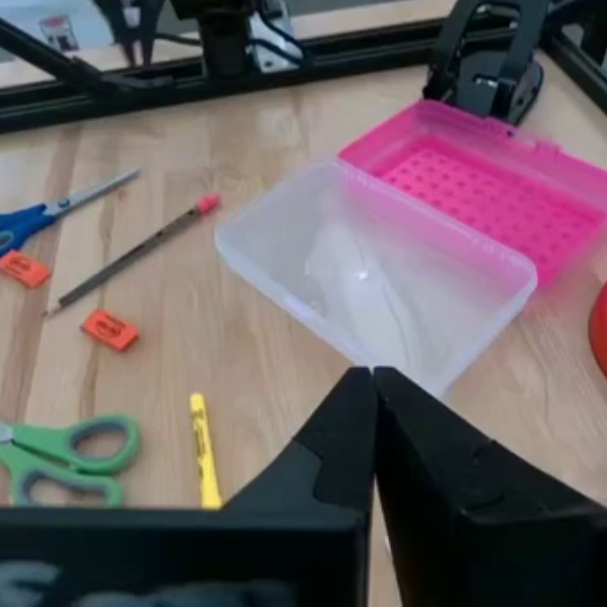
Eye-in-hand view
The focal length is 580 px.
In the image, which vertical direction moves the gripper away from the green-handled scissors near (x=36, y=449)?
up
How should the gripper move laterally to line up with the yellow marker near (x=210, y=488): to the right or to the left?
left
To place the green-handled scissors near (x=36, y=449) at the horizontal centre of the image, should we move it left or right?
right
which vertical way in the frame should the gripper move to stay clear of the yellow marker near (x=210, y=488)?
up
